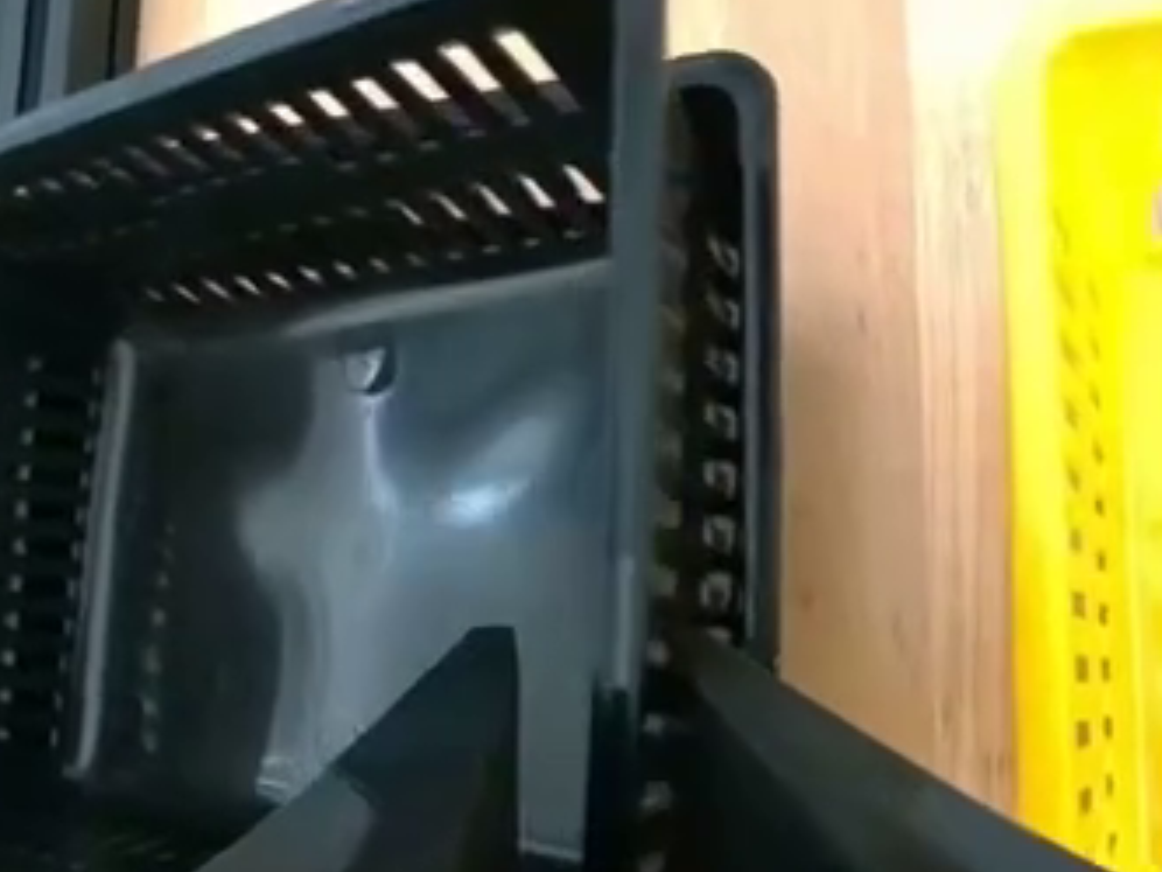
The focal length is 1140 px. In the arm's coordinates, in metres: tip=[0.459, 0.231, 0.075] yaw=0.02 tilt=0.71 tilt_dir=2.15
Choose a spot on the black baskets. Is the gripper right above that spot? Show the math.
Black baskets: at (236, 488)
Spot straight below the gripper: (726, 716)
Offset right in the image ≈ -0.082 m
Offset up in the image ≈ 0.040 m
Image right, in the arm's axes = (cos(yaw), sin(yaw)) = (cos(0.02), sin(0.02)) = (1.000, 0.020)
Image up, in the arm's axes = (-sin(yaw), cos(yaw)) = (-0.020, 1.000)
Move = offset right × image right + offset up × image up = -0.082 × (1.000, 0.020) + 0.040 × (-0.020, 1.000) = (-0.083, 0.038) m
Goal = tip + move = (0.459, 0.231) + (-0.083, 0.038) = (0.376, 0.269) m
Length of the move = √((-0.083)² + 0.038²) = 0.091 m
Lined up (within 0.02 m)? 0.091 ≥ 0.02, so no
